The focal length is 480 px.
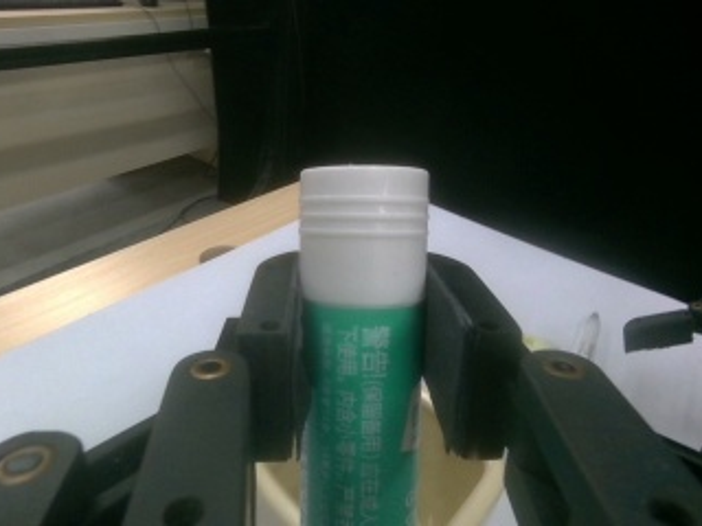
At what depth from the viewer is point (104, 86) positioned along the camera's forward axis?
4.604 ft

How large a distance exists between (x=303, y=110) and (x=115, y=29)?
22.65 inches

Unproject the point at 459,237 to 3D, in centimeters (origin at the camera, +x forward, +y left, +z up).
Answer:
(54.7, -12.1, 2.8)

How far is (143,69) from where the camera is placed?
4.891 feet

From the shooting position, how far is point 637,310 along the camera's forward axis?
46.4 centimetres

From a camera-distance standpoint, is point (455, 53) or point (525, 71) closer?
point (525, 71)

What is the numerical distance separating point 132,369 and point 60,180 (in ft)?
4.399

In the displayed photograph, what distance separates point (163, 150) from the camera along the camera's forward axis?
168.1 cm

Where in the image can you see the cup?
(461, 494)

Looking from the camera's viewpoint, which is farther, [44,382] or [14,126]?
[14,126]

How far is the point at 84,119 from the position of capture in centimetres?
139.0

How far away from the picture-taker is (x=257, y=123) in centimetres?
148.3

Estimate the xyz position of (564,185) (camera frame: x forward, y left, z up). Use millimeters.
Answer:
(849, -366, 134)

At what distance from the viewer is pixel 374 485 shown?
0.083m

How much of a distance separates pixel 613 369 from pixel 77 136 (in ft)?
4.985

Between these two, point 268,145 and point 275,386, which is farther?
point 268,145

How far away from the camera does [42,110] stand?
1.279m

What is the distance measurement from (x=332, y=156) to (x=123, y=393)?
107.7 cm
